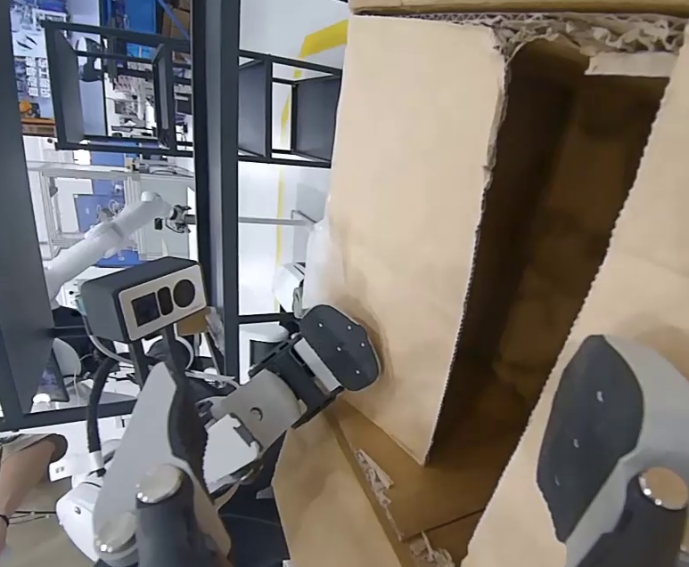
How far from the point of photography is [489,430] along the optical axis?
29.2cm

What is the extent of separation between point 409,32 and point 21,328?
0.793 metres

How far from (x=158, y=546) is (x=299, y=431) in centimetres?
27.0

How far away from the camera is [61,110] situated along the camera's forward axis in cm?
136.2

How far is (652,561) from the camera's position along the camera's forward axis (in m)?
0.054

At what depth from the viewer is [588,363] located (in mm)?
85

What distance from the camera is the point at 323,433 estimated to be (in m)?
0.299

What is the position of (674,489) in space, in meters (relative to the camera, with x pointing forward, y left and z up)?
(0.058, -0.052, -0.033)

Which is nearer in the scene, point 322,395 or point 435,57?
point 435,57

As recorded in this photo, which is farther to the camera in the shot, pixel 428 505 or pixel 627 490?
pixel 428 505

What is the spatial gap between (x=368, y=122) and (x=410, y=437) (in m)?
0.188

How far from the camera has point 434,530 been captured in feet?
0.737

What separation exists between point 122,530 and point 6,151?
845mm

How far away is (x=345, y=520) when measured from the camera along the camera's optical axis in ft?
0.828

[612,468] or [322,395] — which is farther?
[322,395]

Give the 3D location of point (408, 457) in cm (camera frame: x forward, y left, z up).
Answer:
(26.8, -3.9, -11.5)

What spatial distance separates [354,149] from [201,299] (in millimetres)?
141

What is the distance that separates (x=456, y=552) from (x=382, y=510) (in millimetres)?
46

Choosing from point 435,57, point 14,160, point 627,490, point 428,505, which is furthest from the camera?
point 14,160

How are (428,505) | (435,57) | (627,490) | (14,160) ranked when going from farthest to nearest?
1. (14,160)
2. (428,505)
3. (435,57)
4. (627,490)

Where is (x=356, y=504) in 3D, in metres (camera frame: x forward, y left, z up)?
(0.246, -0.005, -0.132)

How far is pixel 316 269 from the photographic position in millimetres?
292

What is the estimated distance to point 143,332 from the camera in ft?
0.865
